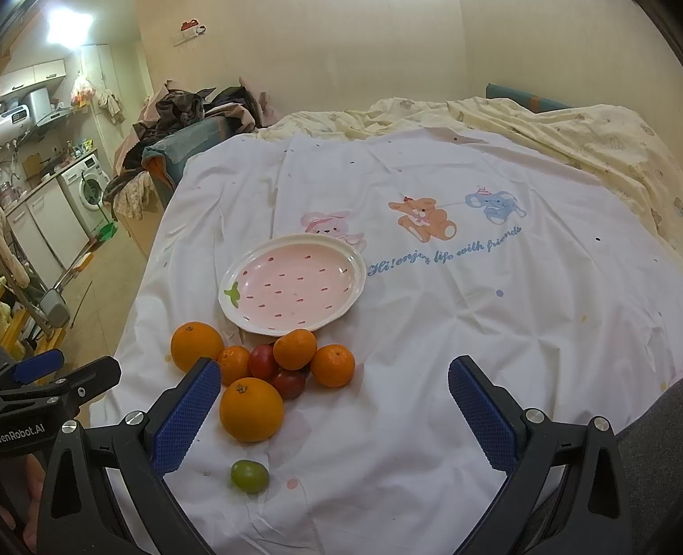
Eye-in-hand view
depth from camera for pixel <288, 228>
1) 48.4 cm 2) 27.0 cm 3) 86.7 cm
-> 1
Depth reading at pixel <398, 168>?
1) 36.4 cm 2) 101.5 cm 3) 60.8 cm
-> 3
What's the depth of pixel <431, 190> in this frame?
1) 23.9 cm 2) 52.0 cm
-> 2
In three-dimensional space, how far apart are pixel <221, 154> and pixel <148, 103>?
1) 111.6 cm 2) 301.5 cm 3) 183.4 cm 4) 67.9 cm
-> 4
What's the range from the camera to pixel <221, 154>?
1) 67.0 cm 2) 270.6 cm 3) 134.6 cm
-> 1
